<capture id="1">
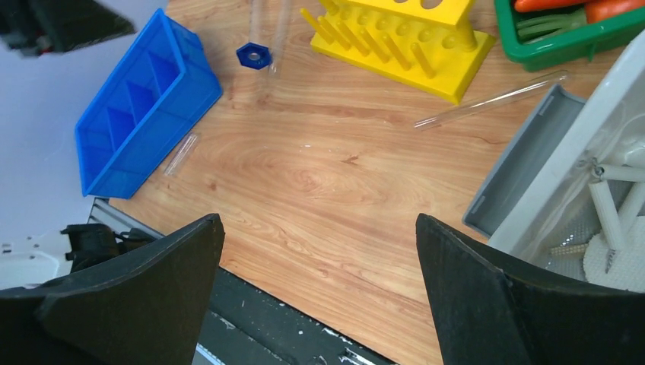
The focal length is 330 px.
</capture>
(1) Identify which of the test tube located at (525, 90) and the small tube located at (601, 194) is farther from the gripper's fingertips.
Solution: test tube
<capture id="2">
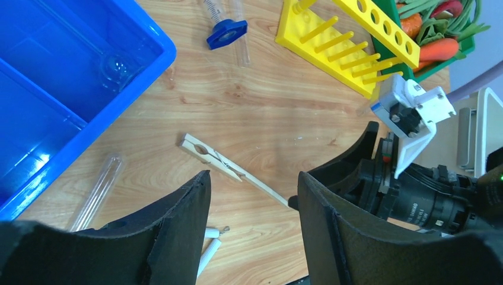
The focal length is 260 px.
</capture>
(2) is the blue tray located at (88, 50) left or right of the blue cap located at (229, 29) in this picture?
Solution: left
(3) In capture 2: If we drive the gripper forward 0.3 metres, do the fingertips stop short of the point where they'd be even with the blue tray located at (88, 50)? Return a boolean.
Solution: False
